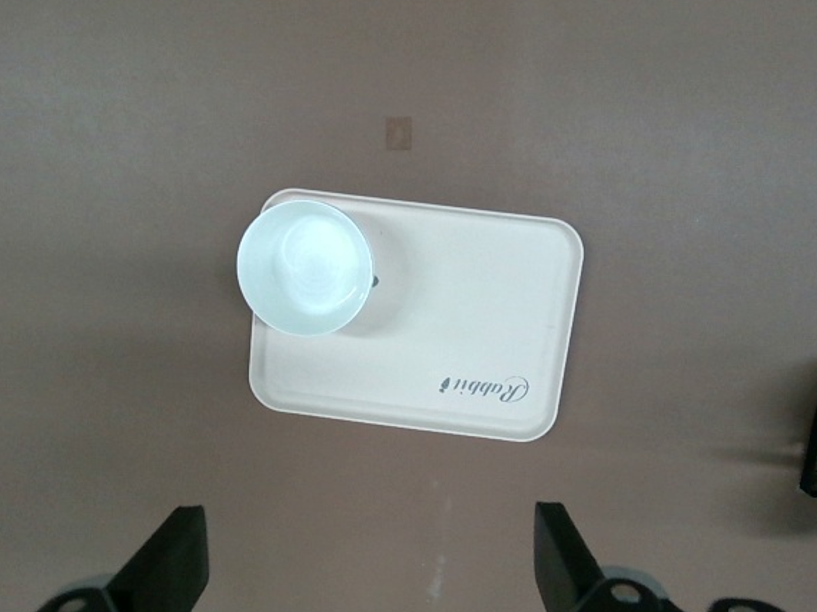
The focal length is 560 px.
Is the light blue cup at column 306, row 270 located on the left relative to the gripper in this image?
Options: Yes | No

Yes

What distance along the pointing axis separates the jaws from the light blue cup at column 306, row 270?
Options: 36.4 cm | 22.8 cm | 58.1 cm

36.4 cm

